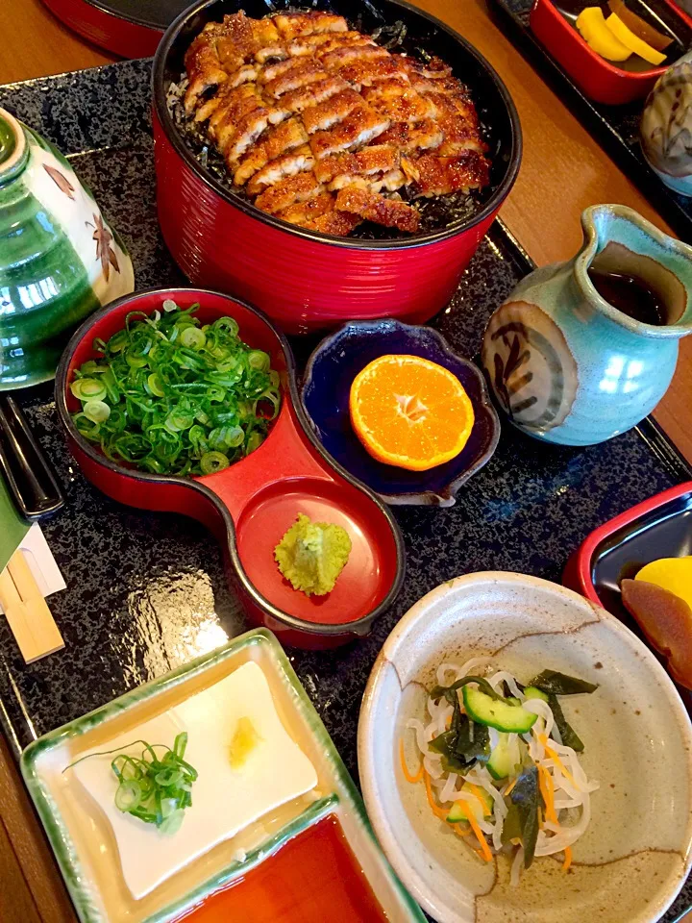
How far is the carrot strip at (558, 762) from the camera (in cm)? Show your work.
Edges: (541, 733), (576, 788)
Physical span ≈ 2.6 cm
Apparent span = √((576 - 541)² + (788 - 733)²) = 65 px
Focal length ≈ 860 px
Distance from the camera = focal length × physical span / apparent span = 860 × 2.6 / 65 = 34.4 cm
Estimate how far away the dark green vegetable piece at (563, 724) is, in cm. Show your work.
Edges: (548, 694), (581, 752)
Physical span ≈ 2.7 cm
Apparent span = √((581 - 548)² + (752 - 694)²) = 67 px
Distance from the camera = focal length × physical span / apparent span = 860 × 2.7 / 67 = 34.7 cm
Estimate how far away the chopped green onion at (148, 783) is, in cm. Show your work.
Edges: (176, 736), (175, 833)
Physical span ≈ 3.4 cm
Apparent span = √((176 - 175)² + (833 - 736)²) = 97 px
Distance from the camera = focal length × physical span / apparent span = 860 × 3.4 / 97 = 30.1 cm
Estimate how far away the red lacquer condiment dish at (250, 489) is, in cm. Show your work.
Edges: (82, 324), (399, 589)
Physical span ≈ 17.6 cm
Apparent span = √((399 - 82)² + (589 - 324)²) = 413 px
Distance from the camera = focal length × physical span / apparent span = 860 × 17.6 / 413 = 36.6 cm
